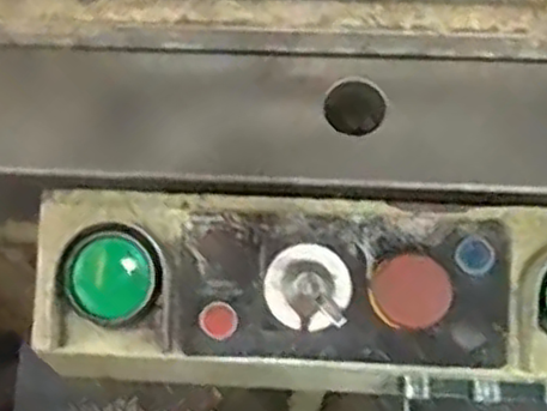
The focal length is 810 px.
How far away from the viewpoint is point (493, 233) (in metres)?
0.665

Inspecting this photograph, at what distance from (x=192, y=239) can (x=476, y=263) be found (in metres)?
0.226

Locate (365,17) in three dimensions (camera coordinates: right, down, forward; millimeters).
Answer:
(73, -150, 660)

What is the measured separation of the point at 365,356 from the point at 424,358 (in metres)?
0.046

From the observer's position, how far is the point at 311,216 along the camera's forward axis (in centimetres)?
65.8

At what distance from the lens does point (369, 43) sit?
0.672 meters

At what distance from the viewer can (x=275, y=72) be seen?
681 millimetres

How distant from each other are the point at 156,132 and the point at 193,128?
0.032 meters

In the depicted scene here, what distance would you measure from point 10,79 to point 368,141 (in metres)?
0.312

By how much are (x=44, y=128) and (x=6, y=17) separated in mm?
97

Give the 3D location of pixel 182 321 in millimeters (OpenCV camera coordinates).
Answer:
(-73, 94, 644)

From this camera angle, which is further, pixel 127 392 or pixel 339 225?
pixel 127 392

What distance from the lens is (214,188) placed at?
0.661 m

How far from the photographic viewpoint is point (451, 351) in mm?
645

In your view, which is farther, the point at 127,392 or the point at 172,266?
the point at 127,392

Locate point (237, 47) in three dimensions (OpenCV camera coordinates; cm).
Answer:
(-3.0, -13.1, 67.5)

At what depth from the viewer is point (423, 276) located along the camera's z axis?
62.3 centimetres

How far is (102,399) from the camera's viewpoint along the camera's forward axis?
1.286 meters

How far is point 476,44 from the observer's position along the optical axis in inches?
26.41

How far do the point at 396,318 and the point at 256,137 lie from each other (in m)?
0.194
